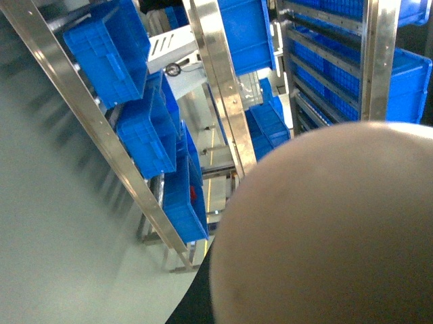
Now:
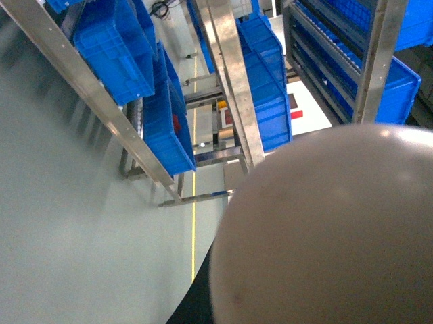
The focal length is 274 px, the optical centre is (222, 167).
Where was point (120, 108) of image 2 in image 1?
[146, 181]
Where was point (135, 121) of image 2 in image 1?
[157, 192]
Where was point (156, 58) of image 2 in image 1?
[179, 136]
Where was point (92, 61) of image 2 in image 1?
[128, 144]
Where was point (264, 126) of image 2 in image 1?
hidden
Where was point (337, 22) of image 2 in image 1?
[334, 115]
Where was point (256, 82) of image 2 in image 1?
hidden
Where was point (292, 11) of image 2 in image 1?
[298, 100]
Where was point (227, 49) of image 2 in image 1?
[239, 139]
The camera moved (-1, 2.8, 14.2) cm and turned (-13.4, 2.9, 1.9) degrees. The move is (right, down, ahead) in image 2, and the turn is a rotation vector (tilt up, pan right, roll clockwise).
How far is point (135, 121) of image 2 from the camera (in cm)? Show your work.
Match in image 1: (157, 192)
Lens distortion: small
Corrected for the turn = (157, 192) rotated by (13.4, -2.9, -1.9) degrees = (142, 130)
Disparity in y = 130 − 121 = 9 px, too small to triangulate
Estimated depth ≈ 126.8 cm
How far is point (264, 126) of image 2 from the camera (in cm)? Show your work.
Match in image 1: hidden, so can't triangulate
Estimated depth ≈ 127.8 cm
